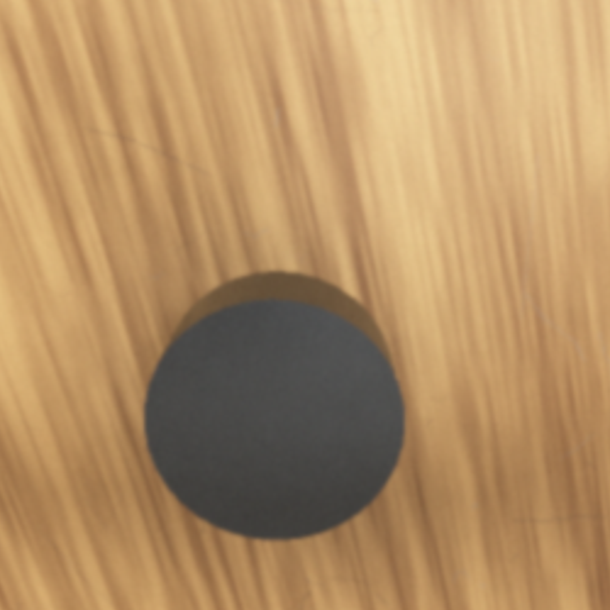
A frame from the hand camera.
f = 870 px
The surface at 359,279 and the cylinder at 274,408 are 3.9cm apart.
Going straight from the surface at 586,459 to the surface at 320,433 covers 7.4cm.
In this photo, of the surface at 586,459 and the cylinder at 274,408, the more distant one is the surface at 586,459.
